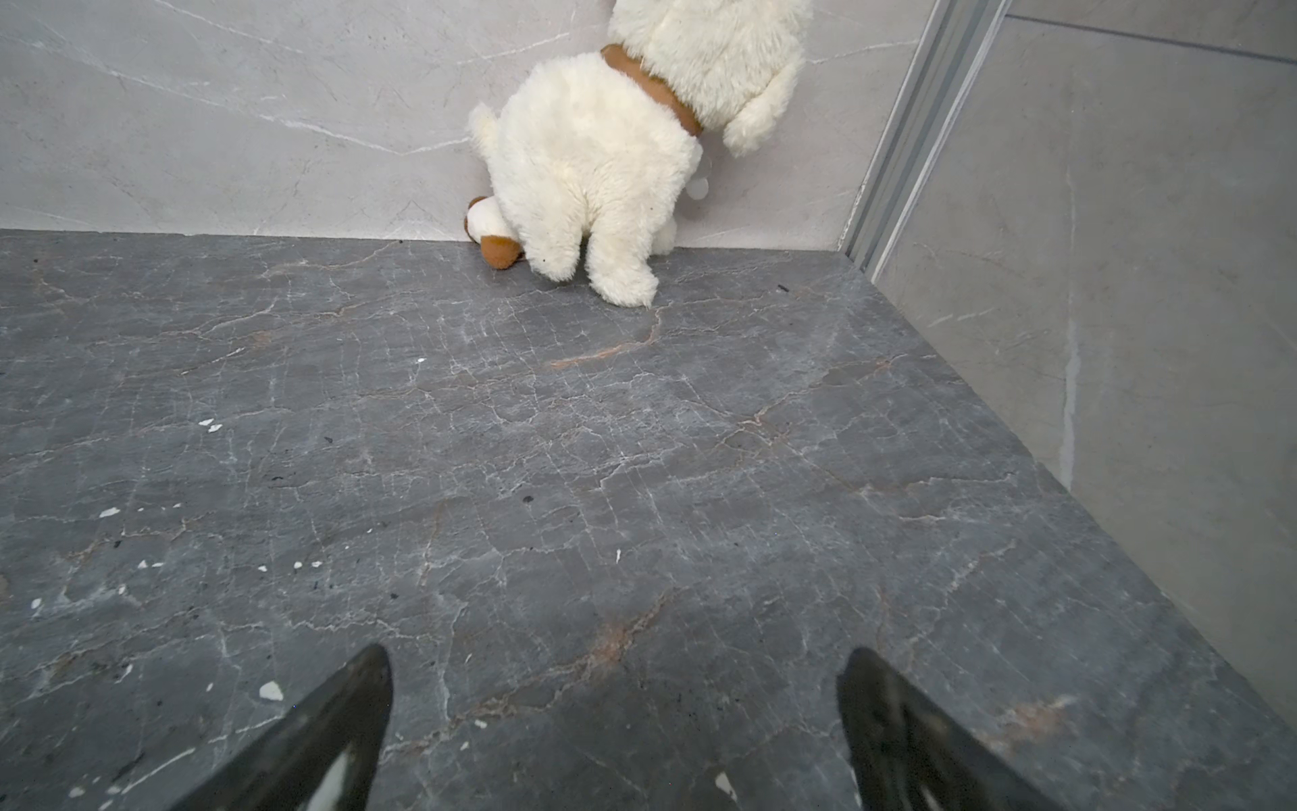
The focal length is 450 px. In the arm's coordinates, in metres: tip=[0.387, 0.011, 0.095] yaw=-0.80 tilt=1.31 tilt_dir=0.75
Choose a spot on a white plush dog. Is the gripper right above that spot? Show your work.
White plush dog: pixel (592, 150)
Going straight down, the gripper lands at: (605, 775)
Error right in the image: about -0.025 m
Error up in the image: about 0.281 m
Image right, in the arm's axes = (cos(yaw), sin(yaw)) = (cos(-0.80), sin(-0.80)) = (0.697, -0.717)
Image up, in the arm's axes = (-sin(yaw), cos(yaw)) = (0.717, 0.697)
Move = error right * image right + error up * image up = -0.025 * (0.697, -0.717) + 0.281 * (0.717, 0.697) = (0.184, 0.214) m
Goal = tip + move = (0.387, 0.011) + (0.184, 0.214) = (0.571, 0.225) m
Length of the move = sqrt(0.184^2 + 0.214^2) = 0.282 m
Lined up (within 0.02 m)? 0.282 >= 0.02, so no
